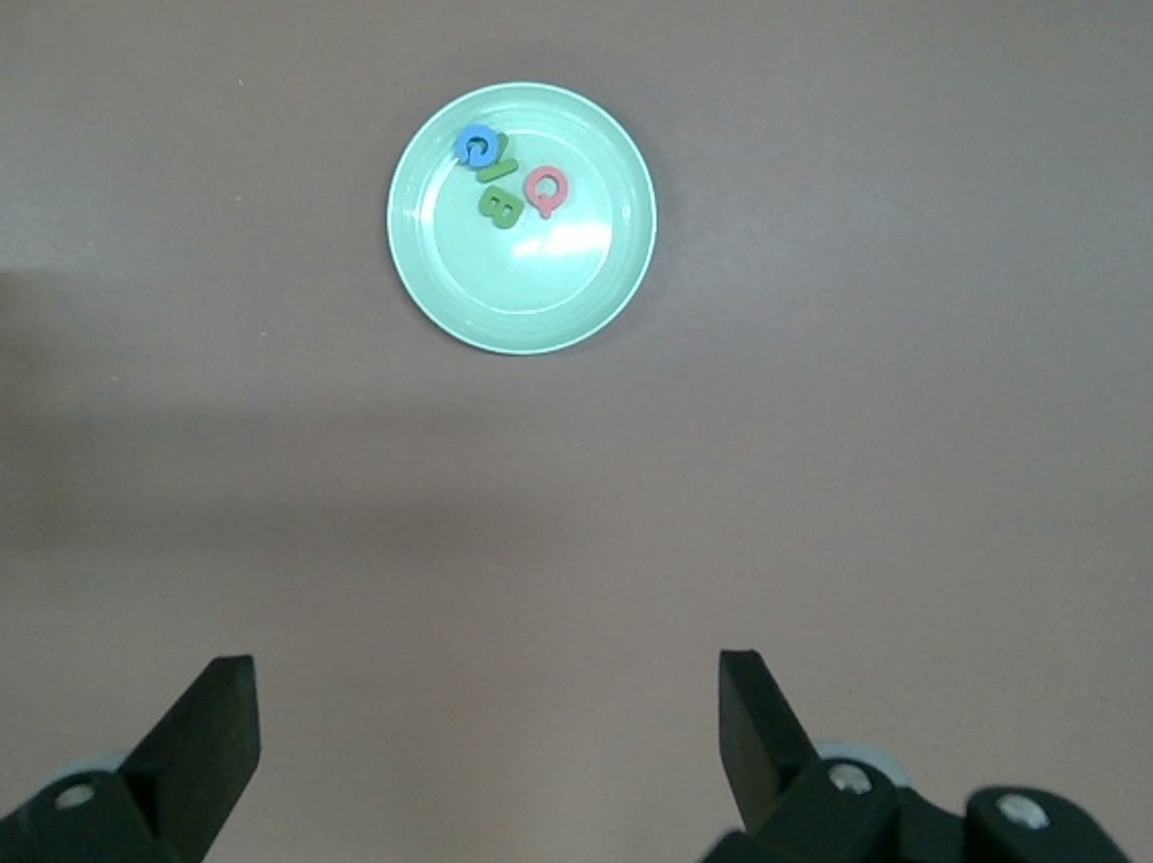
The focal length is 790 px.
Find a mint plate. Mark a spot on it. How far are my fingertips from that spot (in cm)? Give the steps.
Where the fingertips would meet: at (488, 665), depth: about 16.4 cm
Mint plate: at (535, 288), depth: about 60.0 cm
Forward = object depth - fingertip depth = 60.0 - 16.4 = 43.6 cm
Right of the fingertips: about 0.8 cm
Down from the fingertips: about -12.9 cm
Distance = sqrt(forward^2 + right^2 + down^2) = sqrt(43.6^2 + 0.8^2 + (-12.9)^2) = 45.5 cm
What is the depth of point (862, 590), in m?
0.625
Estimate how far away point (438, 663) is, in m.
0.631
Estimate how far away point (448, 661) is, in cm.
63.1
